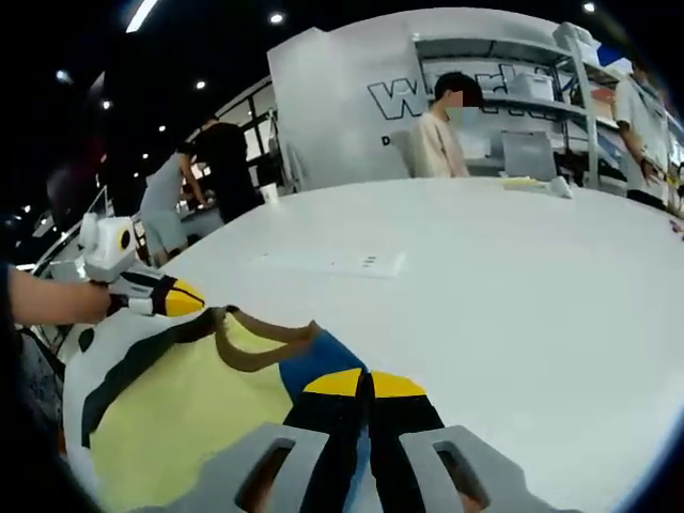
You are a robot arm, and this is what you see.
<question>Estimate depth: the spot at pixel (351,74).</question>
<answer>182 centimetres</answer>
<question>depth of the blue fabric at (315,361)</question>
<answer>16 centimetres</answer>
<question>The spot at pixel (386,125) farther than the spot at pixel (452,120) by?</question>
<answer>124 centimetres</answer>
